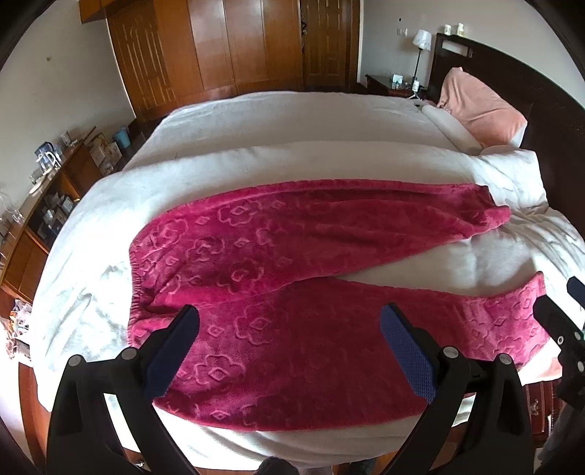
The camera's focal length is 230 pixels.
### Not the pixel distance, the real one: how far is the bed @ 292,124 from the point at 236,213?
The vector from the bed @ 292,124 to the point at 236,213 has a length of 770 mm.

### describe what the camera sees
A bedroom seen from above, with a crumpled dark pink blanket on a white-sheeted bed, wooden furniture around it, and black gripper parts at the bottom and right edges.

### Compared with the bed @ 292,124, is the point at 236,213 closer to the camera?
Yes.

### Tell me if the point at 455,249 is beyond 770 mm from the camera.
No.

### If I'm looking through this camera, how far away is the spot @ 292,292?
Looking through the camera, the spot @ 292,292 is about 382 mm away.

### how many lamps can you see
There is one lamp.

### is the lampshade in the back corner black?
no, it's white

